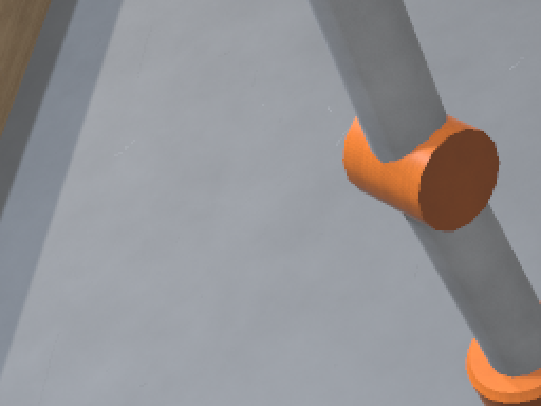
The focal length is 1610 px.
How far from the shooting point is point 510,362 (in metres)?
0.899

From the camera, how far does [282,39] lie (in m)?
1.284

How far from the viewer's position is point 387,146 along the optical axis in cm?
78.8

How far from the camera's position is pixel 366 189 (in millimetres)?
822
